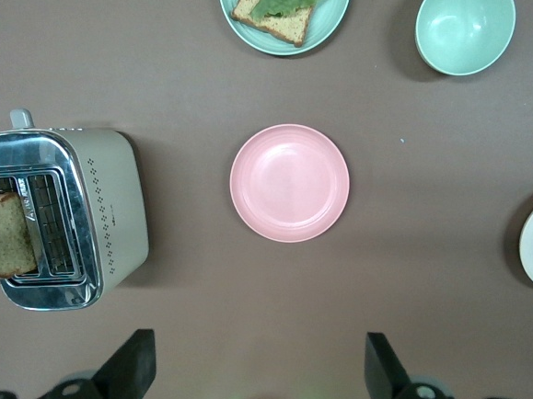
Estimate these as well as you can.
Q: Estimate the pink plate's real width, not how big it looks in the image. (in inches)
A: 8.0in
